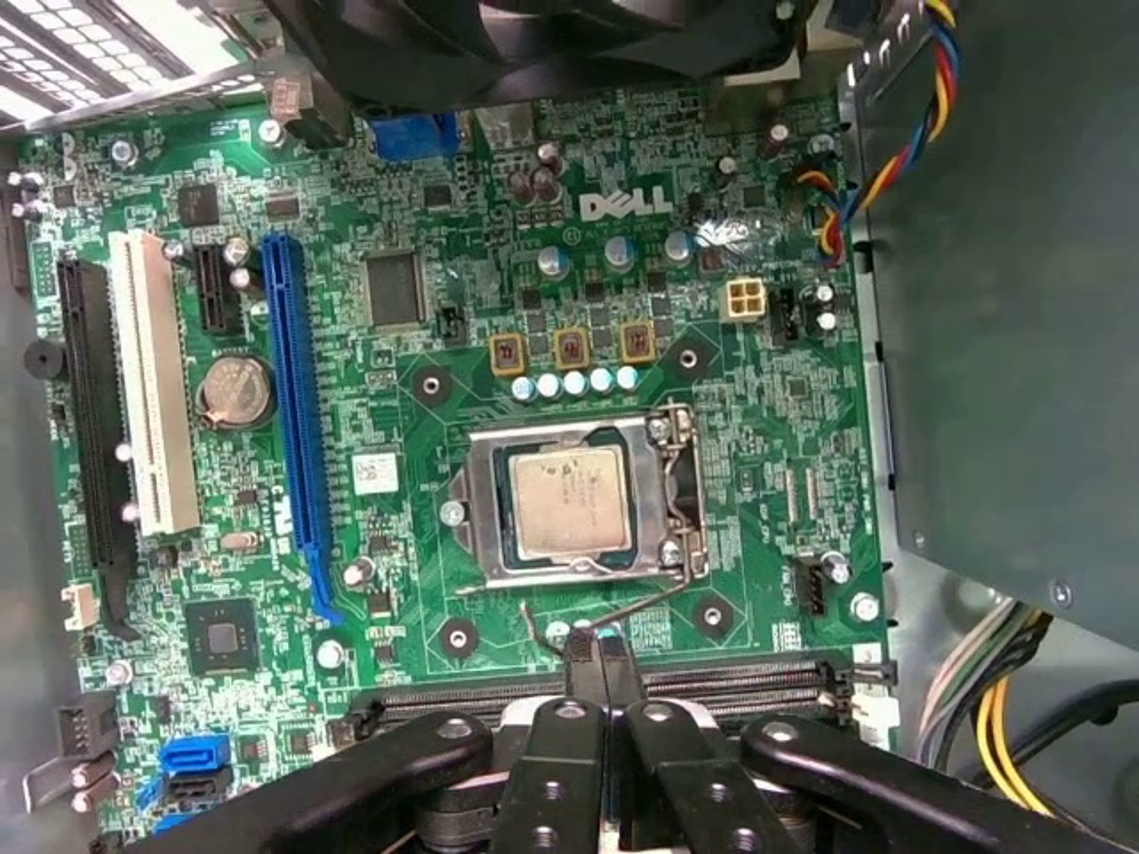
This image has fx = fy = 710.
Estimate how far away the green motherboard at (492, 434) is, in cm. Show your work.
Real size ~ 20.2 cm
Endpoints: (192, 471), (864, 389)
Size in the image = sqrt((864 - 192)**2 + (471 - 389)**2) = 677 px
Distance = focal length * real size / size in the image = 710 * 20.2 / 677 = 21.2 cm
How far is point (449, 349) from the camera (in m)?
0.209
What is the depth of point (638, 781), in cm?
10.3
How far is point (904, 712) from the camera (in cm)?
21.1
